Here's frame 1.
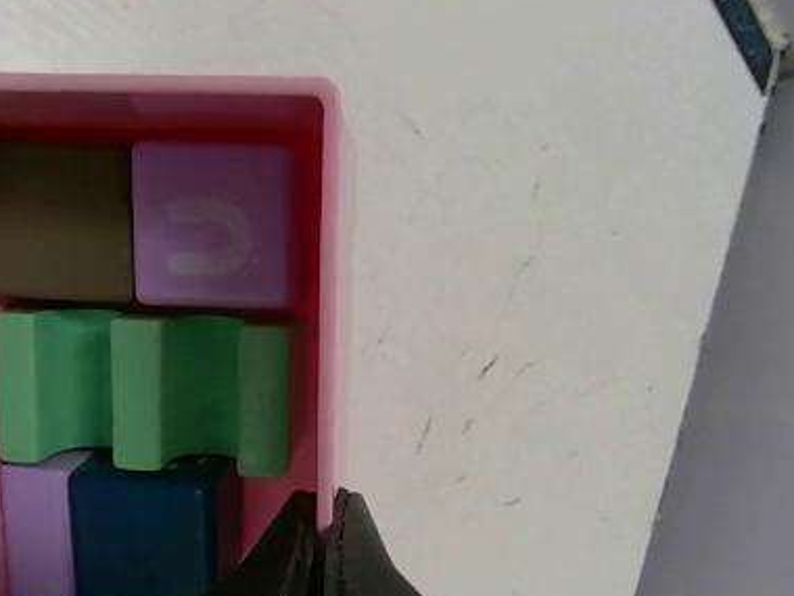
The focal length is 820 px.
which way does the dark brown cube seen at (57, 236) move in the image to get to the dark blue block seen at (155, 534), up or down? down
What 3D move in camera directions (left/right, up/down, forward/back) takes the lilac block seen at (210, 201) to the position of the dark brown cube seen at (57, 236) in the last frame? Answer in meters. 0.028 m left, 0.005 m down, 0.004 m forward
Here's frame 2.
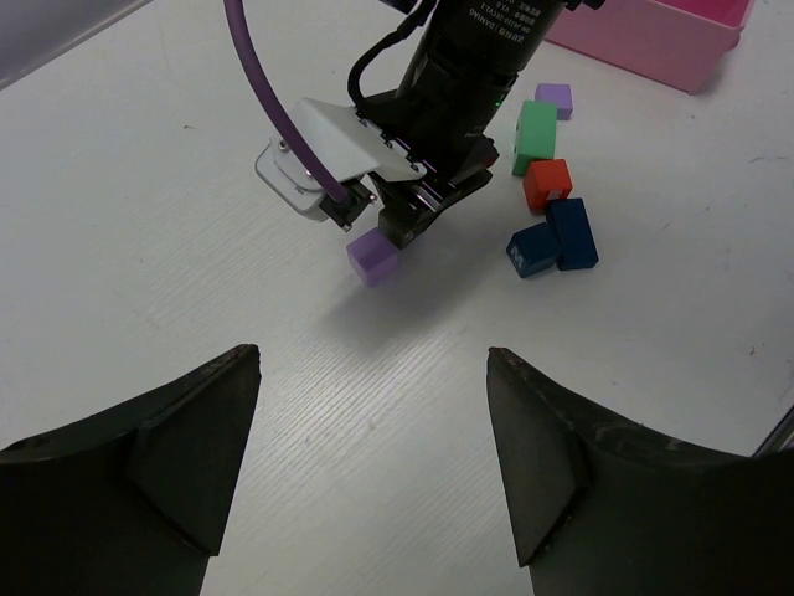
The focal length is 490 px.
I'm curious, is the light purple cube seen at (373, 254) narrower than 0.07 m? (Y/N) Y
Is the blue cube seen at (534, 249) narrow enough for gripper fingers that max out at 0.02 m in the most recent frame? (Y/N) N
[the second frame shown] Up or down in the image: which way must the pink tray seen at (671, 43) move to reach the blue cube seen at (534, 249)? down
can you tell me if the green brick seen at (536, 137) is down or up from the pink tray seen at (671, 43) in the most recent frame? down
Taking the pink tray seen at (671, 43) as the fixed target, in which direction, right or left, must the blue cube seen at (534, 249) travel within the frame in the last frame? right
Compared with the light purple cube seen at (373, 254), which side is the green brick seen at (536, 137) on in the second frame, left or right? right
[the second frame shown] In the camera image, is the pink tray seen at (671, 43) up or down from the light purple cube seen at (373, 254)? up
